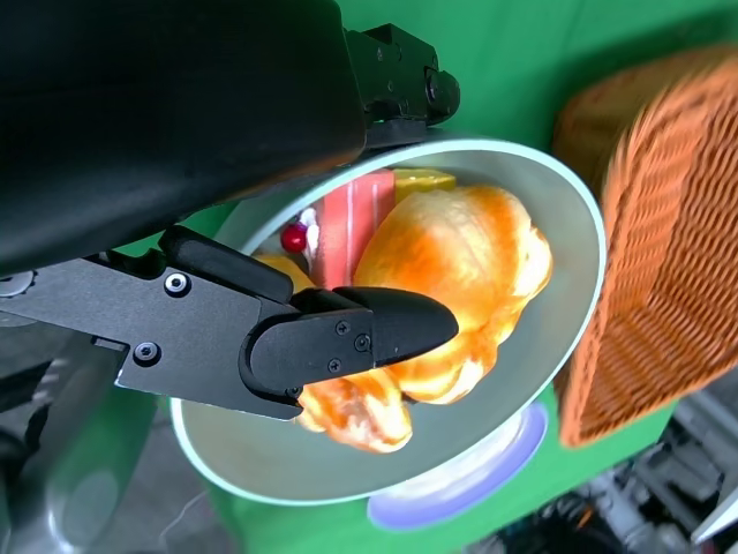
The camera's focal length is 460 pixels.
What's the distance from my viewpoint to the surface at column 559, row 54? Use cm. 24.6 cm.
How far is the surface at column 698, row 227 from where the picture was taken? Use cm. 35.9 cm.
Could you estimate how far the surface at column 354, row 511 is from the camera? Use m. 0.471 m.
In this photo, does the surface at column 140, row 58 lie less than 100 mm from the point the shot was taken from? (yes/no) Yes.
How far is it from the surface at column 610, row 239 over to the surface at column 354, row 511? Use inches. 15.1 in.
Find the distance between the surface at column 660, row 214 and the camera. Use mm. 349 mm.
